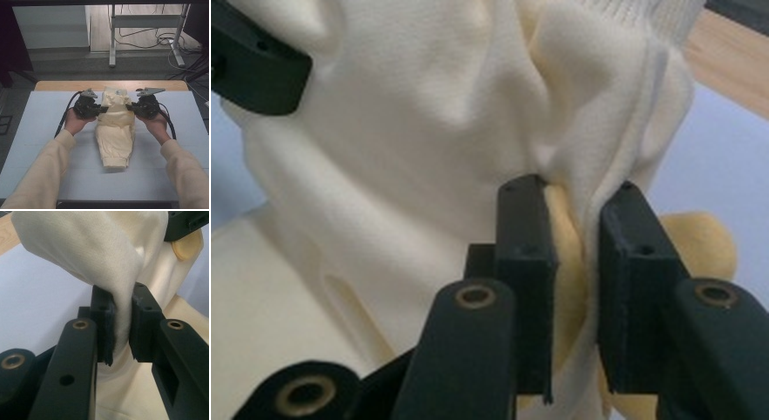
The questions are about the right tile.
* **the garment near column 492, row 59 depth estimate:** 0.096 meters
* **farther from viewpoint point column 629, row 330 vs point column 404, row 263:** Point column 404, row 263
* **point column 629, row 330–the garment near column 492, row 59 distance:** 0.055 meters
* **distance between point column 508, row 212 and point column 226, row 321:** 0.137 meters
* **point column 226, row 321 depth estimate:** 0.182 meters
